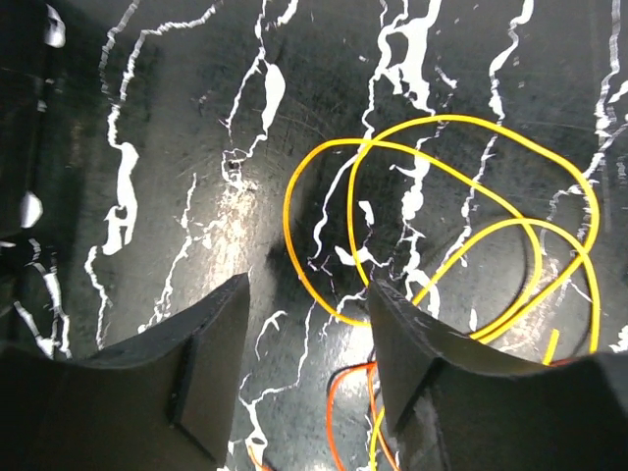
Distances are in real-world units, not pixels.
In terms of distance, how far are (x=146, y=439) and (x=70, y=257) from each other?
0.15 metres

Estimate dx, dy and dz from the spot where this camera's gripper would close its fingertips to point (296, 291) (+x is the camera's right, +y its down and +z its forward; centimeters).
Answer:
(-0.7, 0.5, 2.7)

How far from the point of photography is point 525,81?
15.4cm

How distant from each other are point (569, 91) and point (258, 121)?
12.8 cm

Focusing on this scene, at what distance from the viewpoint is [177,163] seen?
16.9cm

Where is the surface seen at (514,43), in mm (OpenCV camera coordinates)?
(80, -78, 152)

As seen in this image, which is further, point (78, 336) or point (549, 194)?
point (78, 336)

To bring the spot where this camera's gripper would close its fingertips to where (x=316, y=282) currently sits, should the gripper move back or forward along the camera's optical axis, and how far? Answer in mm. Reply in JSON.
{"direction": "forward", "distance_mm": 25}

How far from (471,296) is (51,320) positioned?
0.20 metres

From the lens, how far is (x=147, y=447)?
0.06 m

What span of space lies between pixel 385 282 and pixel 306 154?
6.6 centimetres

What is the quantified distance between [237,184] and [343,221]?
0.05 meters

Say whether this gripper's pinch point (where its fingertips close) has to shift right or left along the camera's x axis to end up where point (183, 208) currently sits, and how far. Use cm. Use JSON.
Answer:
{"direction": "left", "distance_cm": 5.8}

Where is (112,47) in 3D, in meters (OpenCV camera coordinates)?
(-0.087, -0.082, 0.162)

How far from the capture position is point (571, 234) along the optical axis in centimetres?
16.3

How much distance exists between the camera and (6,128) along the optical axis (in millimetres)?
151

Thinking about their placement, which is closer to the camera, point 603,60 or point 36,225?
point 603,60

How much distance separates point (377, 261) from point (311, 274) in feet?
0.10

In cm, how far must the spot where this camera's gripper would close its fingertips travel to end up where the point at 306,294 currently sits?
2.8

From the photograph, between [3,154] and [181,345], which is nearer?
[181,345]

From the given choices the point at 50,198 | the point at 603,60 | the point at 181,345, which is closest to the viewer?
the point at 181,345

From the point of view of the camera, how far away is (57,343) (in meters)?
0.19

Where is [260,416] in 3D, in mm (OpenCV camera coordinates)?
(-27, 88, 189)

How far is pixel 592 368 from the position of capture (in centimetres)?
3.5

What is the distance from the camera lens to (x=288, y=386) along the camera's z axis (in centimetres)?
18.5

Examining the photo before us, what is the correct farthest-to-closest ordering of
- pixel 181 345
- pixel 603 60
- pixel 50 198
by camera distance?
pixel 50 198 → pixel 603 60 → pixel 181 345

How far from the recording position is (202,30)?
0.520 ft
